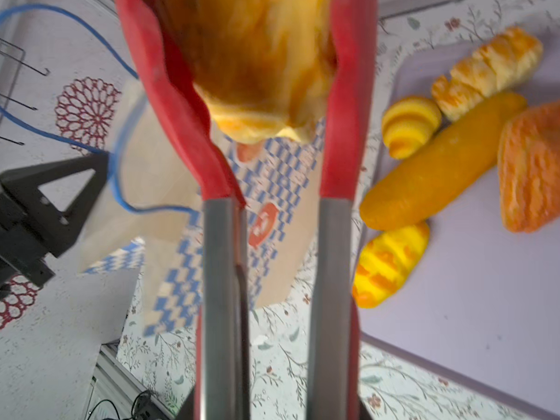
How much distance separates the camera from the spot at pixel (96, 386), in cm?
I'd estimate 75.3 cm.
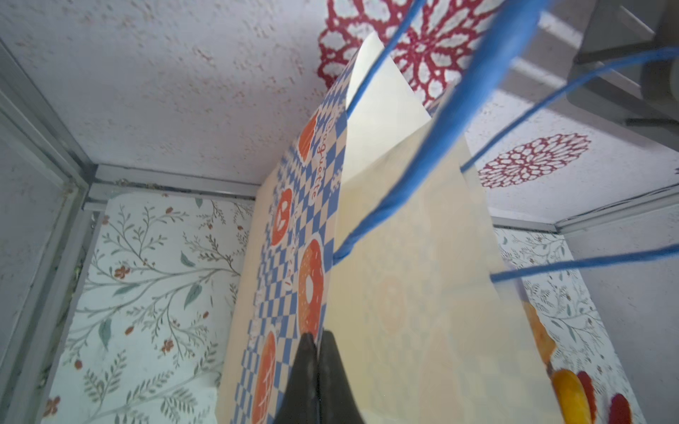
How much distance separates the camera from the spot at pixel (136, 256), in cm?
I'd estimate 32.0 cm.
